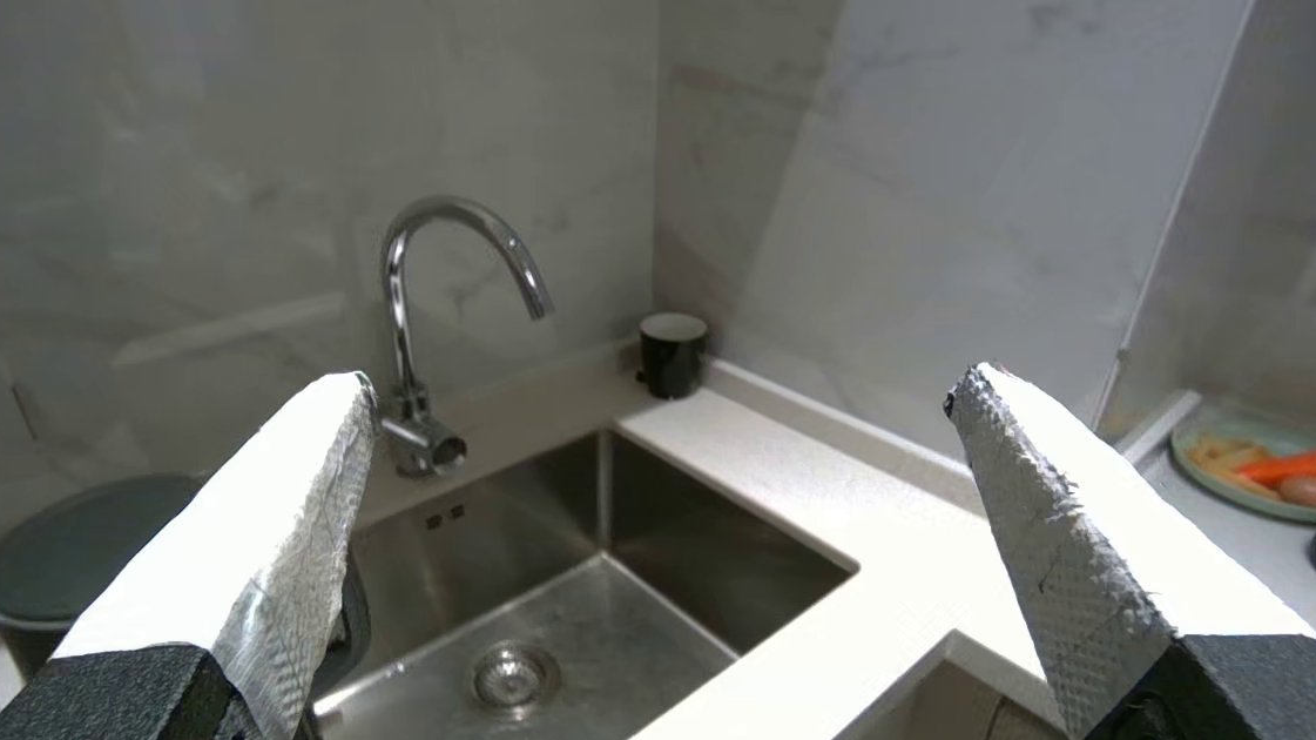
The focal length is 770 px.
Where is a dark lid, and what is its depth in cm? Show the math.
Position in the image: (66, 550)
Edges: (2, 614), (140, 476)
Apparent size = √((140 − 2)² + (614 − 476)²) = 195 px
True size ≈ 11.2 cm
Distance = focal length × true size / apparent size = 770 × 11.2 / 195 = 44.2 cm
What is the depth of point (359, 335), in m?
0.853
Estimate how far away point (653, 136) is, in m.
1.017
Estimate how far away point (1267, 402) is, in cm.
93.0
